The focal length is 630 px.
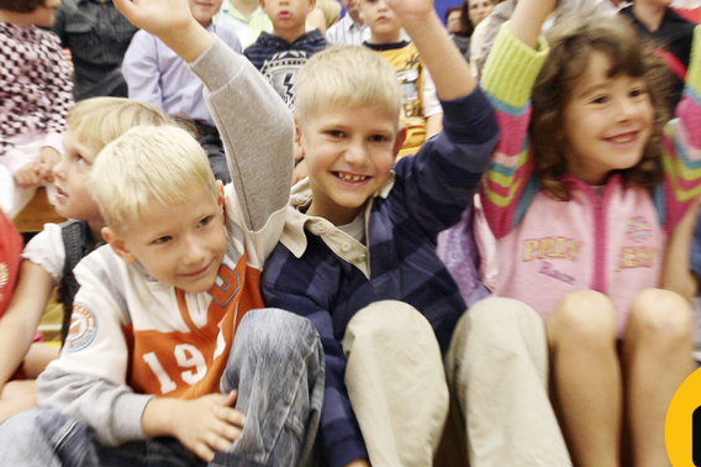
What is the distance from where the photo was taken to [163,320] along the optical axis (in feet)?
3.01

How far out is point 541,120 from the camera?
108 cm

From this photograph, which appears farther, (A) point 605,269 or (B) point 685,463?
(A) point 605,269

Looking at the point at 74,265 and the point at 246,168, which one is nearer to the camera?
the point at 246,168

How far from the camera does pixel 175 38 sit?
88 centimetres

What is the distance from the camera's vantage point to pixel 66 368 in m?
0.87

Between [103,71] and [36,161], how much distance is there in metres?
0.73

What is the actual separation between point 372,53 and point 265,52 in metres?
1.13

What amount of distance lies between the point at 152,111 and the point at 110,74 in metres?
1.40

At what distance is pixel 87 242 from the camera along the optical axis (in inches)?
44.0

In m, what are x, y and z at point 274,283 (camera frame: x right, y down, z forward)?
(-0.12, 0.08, 0.98)

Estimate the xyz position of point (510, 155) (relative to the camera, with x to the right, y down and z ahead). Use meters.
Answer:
(0.25, -0.12, 1.02)

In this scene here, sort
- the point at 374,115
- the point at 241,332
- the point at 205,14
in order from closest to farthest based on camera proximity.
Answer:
the point at 241,332
the point at 374,115
the point at 205,14

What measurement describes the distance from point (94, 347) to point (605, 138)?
0.85 m

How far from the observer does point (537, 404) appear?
83 centimetres

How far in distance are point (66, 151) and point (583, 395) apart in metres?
0.94

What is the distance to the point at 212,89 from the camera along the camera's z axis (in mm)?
896

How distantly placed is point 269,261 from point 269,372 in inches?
9.8

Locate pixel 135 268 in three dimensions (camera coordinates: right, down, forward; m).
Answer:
(-0.33, 0.05, 0.94)

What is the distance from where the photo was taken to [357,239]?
107cm

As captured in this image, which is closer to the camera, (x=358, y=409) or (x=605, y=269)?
(x=358, y=409)

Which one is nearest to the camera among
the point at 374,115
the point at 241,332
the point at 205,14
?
the point at 241,332

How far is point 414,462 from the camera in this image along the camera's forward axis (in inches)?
32.8
